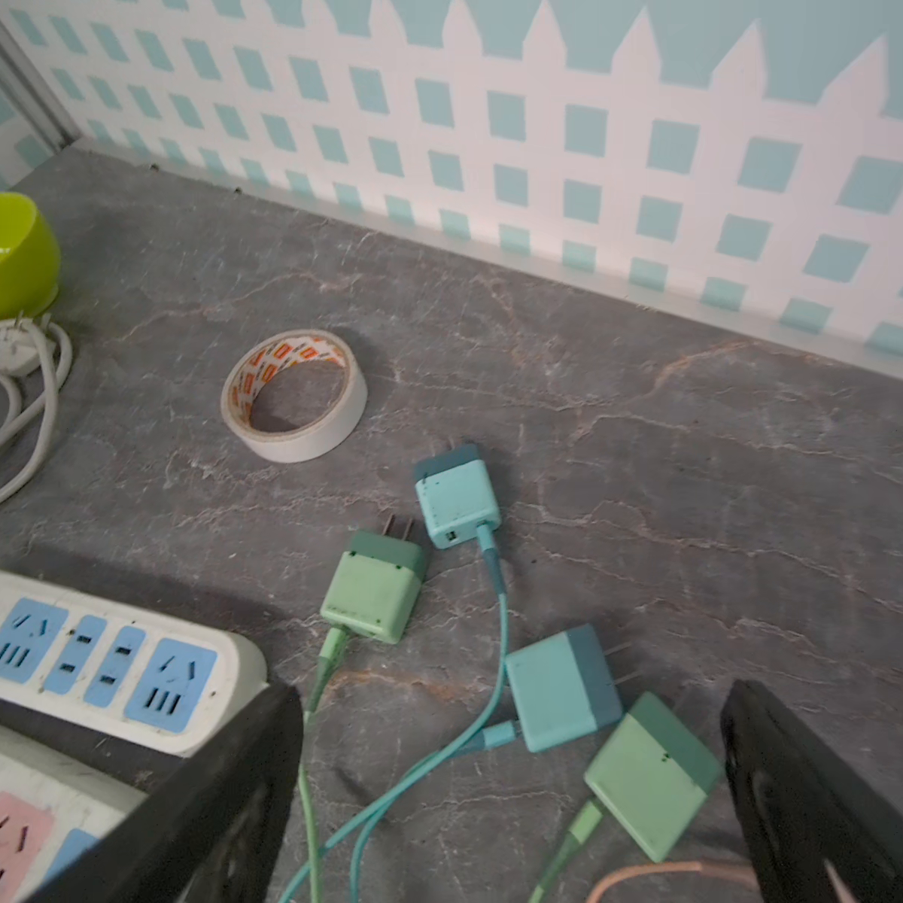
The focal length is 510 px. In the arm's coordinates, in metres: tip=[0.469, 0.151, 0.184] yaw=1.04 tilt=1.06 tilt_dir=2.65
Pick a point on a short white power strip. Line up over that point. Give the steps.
Short white power strip: pixel (143, 675)
Spot straight below the gripper: (541, 774)
Offset right in the image ≈ -0.192 m
Offset up in the image ≈ 0.035 m
Image right, in the arm's axes = (cos(yaw), sin(yaw)) = (cos(1.04), sin(1.04)) = (0.506, 0.862)
Image up, in the arm's axes = (-sin(yaw), cos(yaw)) = (-0.862, 0.506)
Move = offset right × image right + offset up × image up = -0.192 × (0.506, 0.862) + 0.035 × (-0.862, 0.506) = (-0.127, -0.148) m
New position = tip + move = (0.469, 0.151) + (-0.127, -0.148) = (0.342, 0.003) m
Length of the move = √((-0.127)² + (-0.148)²) = 0.195 m
Already lined up (within 0.02 m)? 0.195 ≥ 0.02, so no
